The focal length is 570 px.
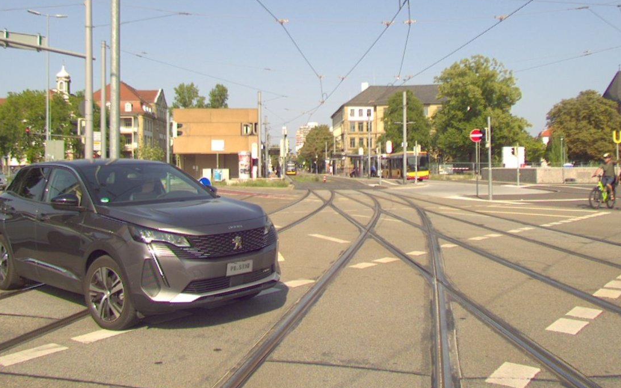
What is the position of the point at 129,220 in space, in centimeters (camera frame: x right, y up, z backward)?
(-170, -23, -525)

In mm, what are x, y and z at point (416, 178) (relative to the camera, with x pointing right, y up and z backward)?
(10525, 1591, -56815)

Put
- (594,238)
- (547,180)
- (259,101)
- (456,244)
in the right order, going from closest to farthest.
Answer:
(456,244)
(594,238)
(259,101)
(547,180)

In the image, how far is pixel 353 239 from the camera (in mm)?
12160

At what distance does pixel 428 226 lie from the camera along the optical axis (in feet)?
49.5

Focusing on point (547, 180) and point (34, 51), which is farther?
point (547, 180)

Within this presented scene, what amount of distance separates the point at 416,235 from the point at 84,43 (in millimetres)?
13392

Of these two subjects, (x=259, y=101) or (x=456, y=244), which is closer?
(x=456, y=244)

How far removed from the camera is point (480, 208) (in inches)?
858

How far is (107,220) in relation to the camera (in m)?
5.25

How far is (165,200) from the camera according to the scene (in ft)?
20.0

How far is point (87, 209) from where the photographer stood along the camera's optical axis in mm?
5533

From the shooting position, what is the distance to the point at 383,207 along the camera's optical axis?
23.5 metres

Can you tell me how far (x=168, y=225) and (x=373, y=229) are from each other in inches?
385

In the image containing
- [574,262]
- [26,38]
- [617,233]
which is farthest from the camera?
[26,38]

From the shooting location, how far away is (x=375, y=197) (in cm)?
3089

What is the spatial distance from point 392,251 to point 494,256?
5.61ft

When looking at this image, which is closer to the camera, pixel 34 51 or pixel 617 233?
pixel 617 233

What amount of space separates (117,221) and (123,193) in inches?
86.2

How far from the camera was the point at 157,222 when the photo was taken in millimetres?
5273

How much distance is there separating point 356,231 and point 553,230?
4605 millimetres

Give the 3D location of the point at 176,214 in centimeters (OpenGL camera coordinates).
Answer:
(-128, -19, -534)

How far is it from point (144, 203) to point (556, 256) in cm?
694
